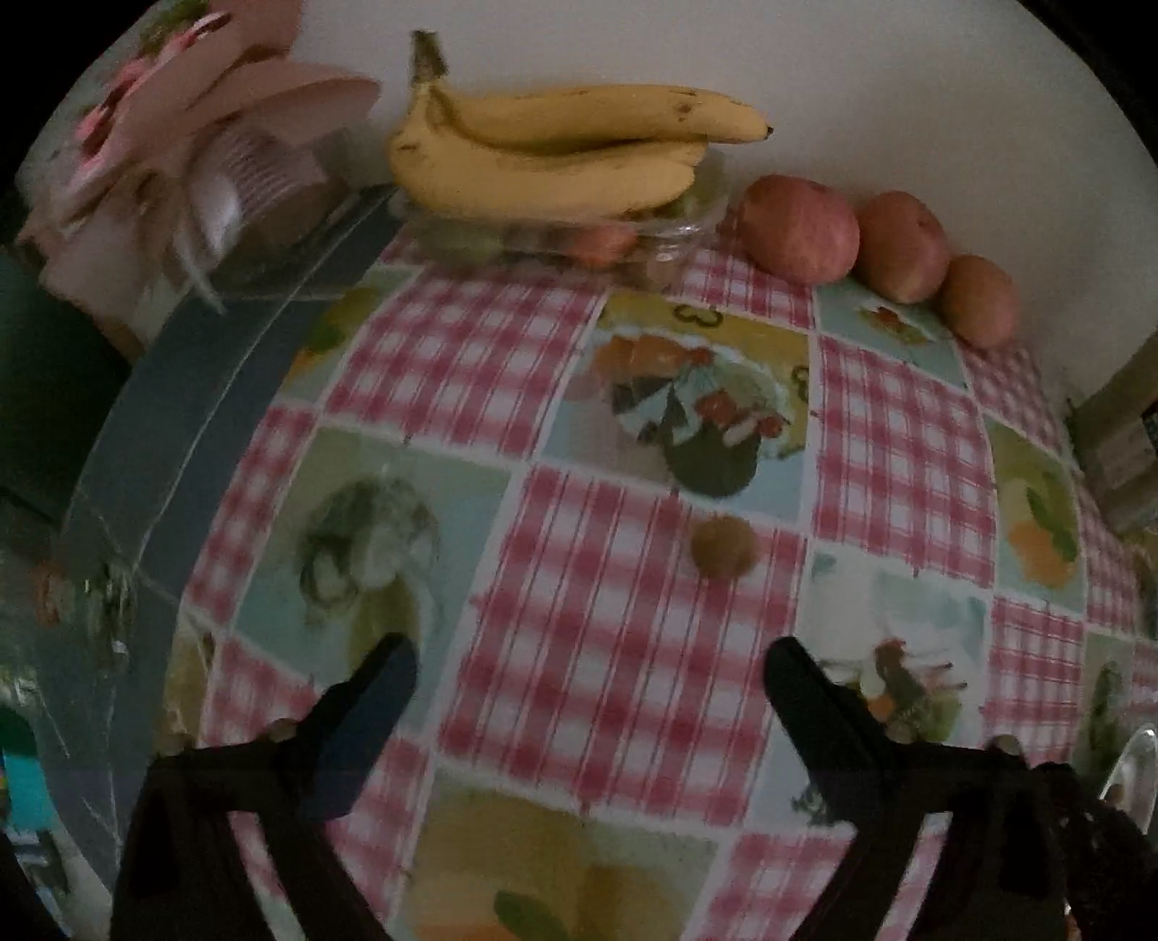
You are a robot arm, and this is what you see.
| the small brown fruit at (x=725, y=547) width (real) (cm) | 2.5 |
